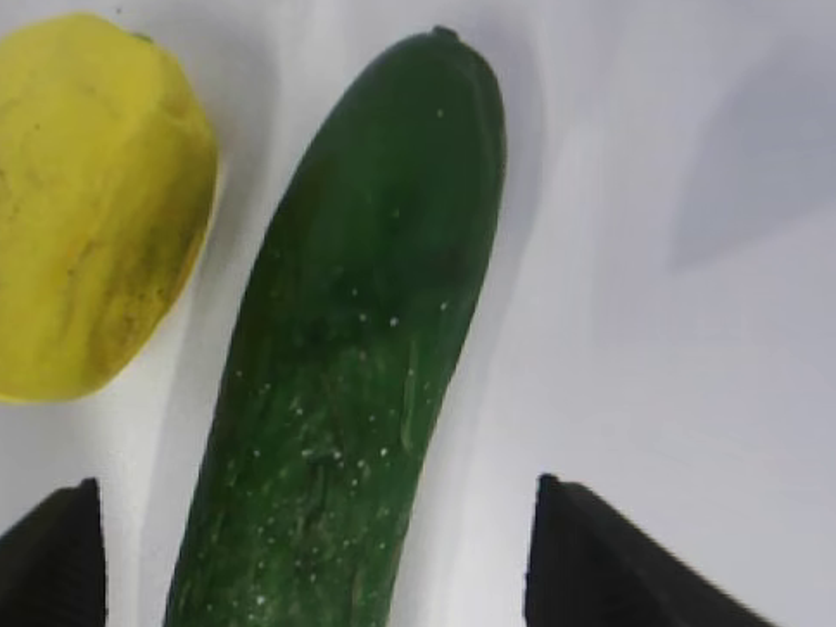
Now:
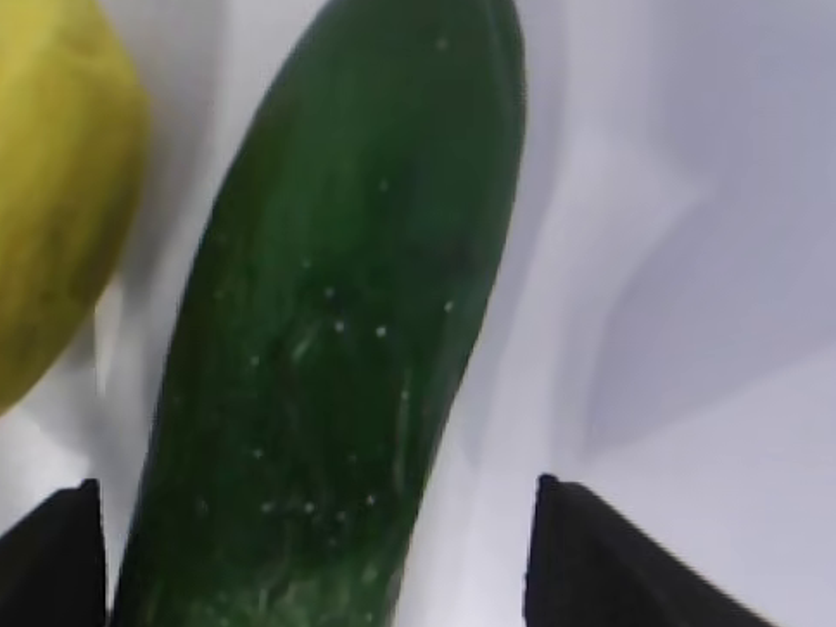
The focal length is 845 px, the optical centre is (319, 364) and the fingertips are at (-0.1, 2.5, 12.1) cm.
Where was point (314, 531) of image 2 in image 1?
[341, 473]
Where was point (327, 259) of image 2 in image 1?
[354, 267]
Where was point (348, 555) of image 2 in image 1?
[366, 495]
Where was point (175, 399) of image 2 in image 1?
[237, 373]
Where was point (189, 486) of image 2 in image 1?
[246, 436]
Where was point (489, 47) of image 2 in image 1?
[477, 117]
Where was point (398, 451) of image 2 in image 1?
[405, 415]
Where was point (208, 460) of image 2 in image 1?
[261, 413]
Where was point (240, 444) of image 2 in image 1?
[287, 405]
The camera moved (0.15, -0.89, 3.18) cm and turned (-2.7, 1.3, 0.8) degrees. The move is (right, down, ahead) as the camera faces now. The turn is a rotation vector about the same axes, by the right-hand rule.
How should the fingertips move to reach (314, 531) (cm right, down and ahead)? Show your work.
Same point in image 1: (341, 473)
Lens distortion: small
With the camera's turn undone = (341, 473) rotated by (2.7, -1.3, -0.8) degrees = (323, 433)
Disparity in y = 433 - 531 = -98 px
Pixels from centre = 433 - 364 = 69 px
Depth = (focal length × move down - pixels from centre × move ahead) / disparity = (845 × (-0.89) - 69 × 3.18) / (-98) = (-752.05 - 219.42) / (-98) = -971.47 / (-98) = 9.9 cm
Right of the camera = (x - centre x) × depth / focal length = (314 - 319) × 9.9 / 845 = -0.1 cm
Down from the camera = (y - centre y) × depth / focal length = (531 - 364) × 9.9 / 845 = 2.0 cm
Offset = (right, down, depth) - fingertips = (-0.1, 2.0, 9.9) - (-0.1, 2.5, 12.1) = (0.0, -0.5, -2.2) cm
Would closing now pinch that exact spot? maybe
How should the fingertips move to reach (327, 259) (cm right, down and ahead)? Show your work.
Same point in image 1: (354, 267)
Lens distortion: small
With the camera's turn undone = (354, 267) rotated by (2.7, -1.3, -0.8) degrees = (333, 226)
Disparity in y = 226 - 259 = -33 px
Pixels from centre = 226 - 364 = -138 px
Depth = (focal length × move down - pixels from centre × move ahead) / disparity = (845 × (-0.89) - (-138) × 3.18) / (-33) = (-752.05 - (-438.84)) / (-33) = -313.21 / (-33) = 9.5 cm
Right of the camera = (x - centre x) × depth / focal length = (327 - 319) × 9.5 / 845 = 0.1 cm
Down from the camera = (y - centre y) × depth / focal length = (259 - 364) × 9.5 / 845 = -1.2 cm
Offset = (right, down, depth) - fingertips = (0.1, -1.2, 9.5) - (-0.1, 2.5, 12.1) = (0.2, -3.7, -2.6) cm
Would closing now pinch that exact spot? no
